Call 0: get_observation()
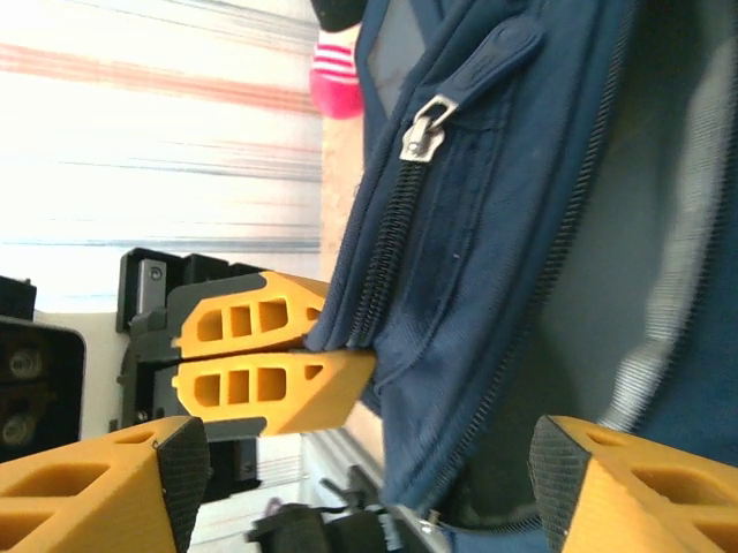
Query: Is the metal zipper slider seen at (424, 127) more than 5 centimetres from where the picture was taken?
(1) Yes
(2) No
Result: (1)
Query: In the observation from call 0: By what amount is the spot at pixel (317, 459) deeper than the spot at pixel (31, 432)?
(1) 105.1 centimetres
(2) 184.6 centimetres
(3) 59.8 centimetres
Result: (3)
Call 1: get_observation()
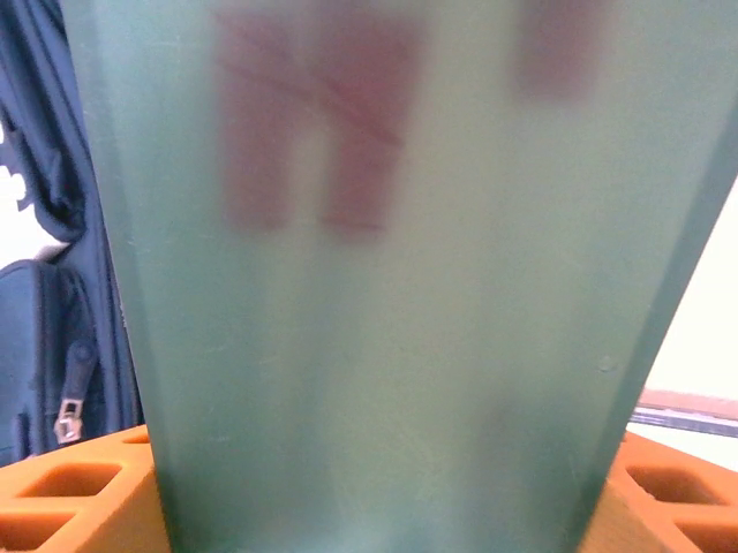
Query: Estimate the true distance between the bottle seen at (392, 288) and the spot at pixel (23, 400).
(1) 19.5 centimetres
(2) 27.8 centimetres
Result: (2)
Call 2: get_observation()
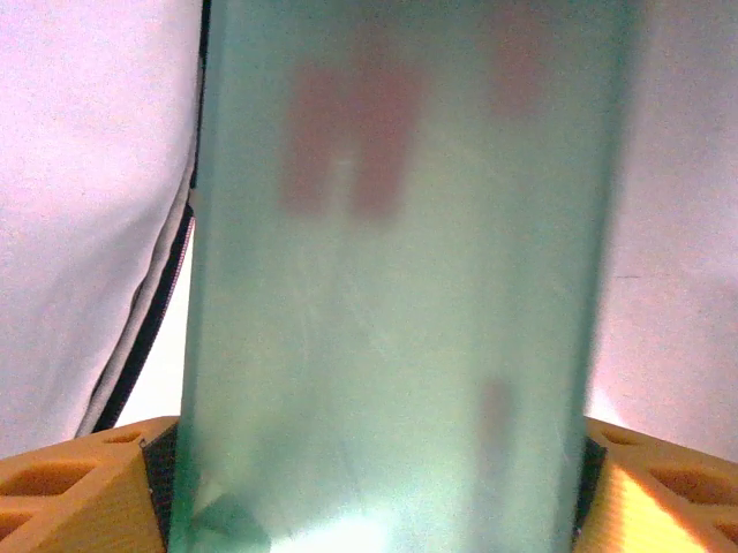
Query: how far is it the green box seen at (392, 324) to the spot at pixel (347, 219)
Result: 1.8 centimetres.
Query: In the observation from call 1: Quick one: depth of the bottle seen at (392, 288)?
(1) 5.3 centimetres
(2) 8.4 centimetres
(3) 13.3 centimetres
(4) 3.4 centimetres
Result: (1)
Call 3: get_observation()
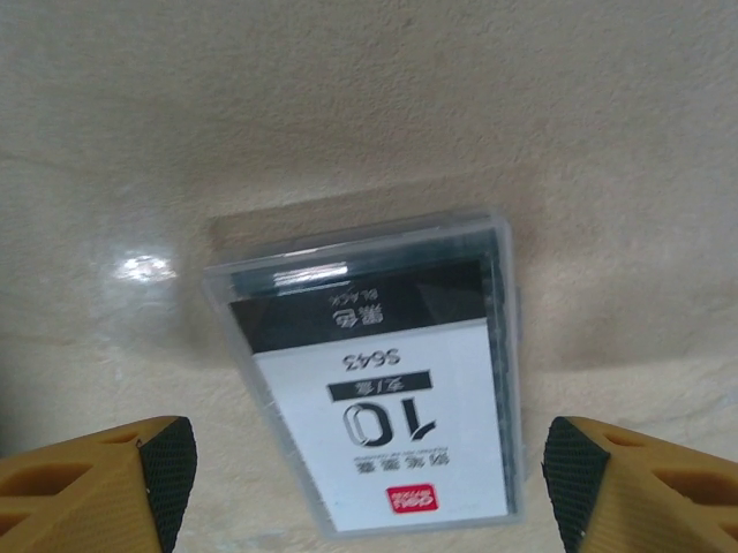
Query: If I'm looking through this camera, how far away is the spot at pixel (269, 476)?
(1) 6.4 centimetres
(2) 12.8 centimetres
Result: (2)
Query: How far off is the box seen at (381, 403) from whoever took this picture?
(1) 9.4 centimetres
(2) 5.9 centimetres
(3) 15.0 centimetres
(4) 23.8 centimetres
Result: (1)
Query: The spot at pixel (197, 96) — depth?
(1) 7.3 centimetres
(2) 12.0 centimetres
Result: (1)
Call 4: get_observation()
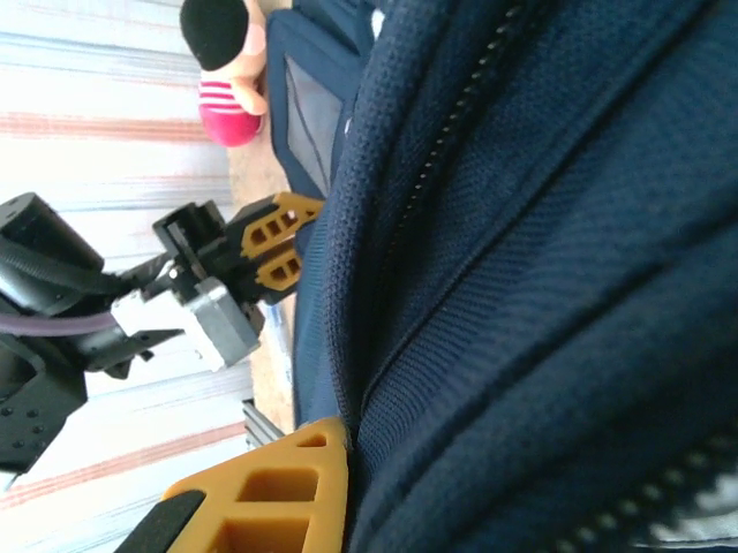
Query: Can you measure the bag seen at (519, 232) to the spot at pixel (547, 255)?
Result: 0.8 centimetres.
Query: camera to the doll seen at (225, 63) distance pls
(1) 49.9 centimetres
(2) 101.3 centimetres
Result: (1)
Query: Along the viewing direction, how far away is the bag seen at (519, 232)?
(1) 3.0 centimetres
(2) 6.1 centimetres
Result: (2)
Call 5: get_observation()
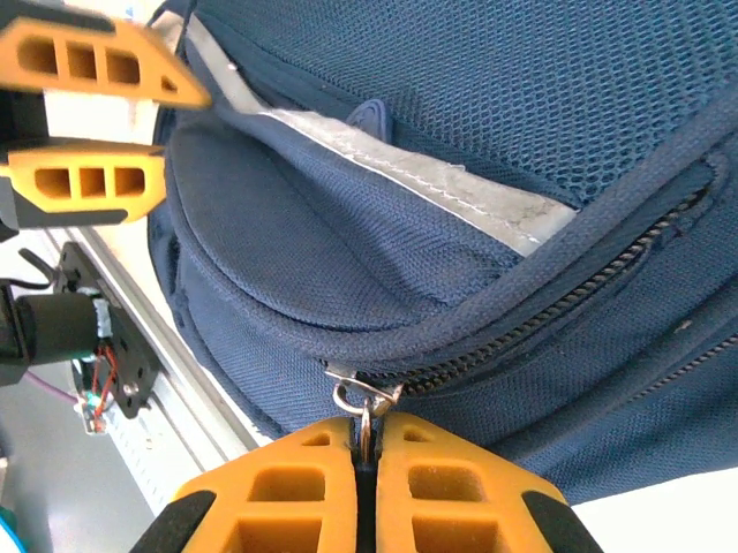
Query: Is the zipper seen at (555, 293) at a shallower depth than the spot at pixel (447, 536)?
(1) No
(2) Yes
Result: (1)
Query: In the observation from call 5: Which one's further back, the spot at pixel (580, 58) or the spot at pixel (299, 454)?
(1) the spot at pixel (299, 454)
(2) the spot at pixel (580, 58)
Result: (2)
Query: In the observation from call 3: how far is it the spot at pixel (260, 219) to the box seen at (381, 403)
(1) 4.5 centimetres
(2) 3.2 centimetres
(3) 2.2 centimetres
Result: (1)
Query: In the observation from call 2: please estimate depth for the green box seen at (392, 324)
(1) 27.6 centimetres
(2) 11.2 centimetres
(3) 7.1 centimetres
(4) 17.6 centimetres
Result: (3)
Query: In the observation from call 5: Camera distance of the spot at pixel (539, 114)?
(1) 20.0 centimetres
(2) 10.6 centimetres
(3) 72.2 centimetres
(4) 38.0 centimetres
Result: (2)
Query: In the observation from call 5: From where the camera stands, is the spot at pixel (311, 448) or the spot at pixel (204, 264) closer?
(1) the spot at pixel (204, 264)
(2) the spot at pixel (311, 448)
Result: (2)
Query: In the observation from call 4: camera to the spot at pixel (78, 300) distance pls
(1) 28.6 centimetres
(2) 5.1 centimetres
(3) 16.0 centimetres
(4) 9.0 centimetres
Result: (1)
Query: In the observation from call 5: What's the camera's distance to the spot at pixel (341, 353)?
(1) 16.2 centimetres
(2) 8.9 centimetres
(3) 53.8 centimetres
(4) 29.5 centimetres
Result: (2)
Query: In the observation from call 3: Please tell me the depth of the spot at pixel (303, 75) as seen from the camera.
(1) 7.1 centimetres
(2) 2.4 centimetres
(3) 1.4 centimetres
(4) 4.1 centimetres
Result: (1)
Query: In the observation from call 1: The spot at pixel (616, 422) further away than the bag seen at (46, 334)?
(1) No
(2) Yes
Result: (1)
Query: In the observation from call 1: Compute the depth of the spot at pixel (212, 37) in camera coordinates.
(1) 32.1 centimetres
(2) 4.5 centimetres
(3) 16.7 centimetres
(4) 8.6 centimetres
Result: (2)
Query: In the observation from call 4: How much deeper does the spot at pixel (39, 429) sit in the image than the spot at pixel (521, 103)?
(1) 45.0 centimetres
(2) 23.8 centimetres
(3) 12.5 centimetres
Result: (2)
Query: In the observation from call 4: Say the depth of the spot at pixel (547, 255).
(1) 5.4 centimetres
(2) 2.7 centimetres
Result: (1)
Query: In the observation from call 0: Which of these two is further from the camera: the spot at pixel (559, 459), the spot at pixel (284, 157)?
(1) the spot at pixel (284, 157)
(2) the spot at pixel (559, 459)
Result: (1)
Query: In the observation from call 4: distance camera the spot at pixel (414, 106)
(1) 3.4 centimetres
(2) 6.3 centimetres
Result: (2)
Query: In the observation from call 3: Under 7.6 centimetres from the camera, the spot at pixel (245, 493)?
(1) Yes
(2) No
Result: (2)
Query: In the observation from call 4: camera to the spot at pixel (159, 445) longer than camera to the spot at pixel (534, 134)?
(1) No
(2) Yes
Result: (2)
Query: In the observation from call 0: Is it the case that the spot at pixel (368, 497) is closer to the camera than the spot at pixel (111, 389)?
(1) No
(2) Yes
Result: (1)
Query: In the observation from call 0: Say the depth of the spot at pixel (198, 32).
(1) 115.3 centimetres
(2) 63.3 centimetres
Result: (2)
